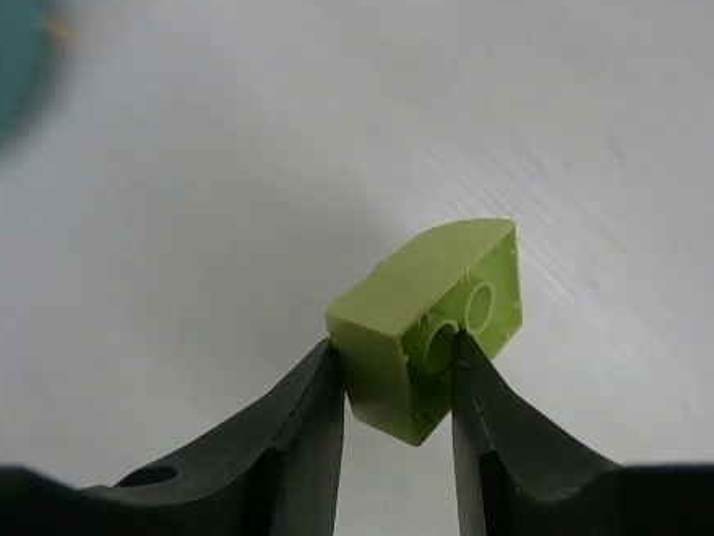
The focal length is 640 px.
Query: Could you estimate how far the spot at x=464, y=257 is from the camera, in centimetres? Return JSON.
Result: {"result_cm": 15.2}
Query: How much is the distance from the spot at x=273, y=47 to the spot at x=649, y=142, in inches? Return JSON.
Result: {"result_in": 6.6}
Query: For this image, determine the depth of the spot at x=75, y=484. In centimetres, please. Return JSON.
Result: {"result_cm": 29.5}
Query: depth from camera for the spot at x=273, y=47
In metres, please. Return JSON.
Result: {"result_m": 0.282}
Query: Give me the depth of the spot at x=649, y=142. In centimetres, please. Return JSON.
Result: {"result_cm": 26.3}
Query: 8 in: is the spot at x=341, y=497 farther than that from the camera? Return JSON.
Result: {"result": true}
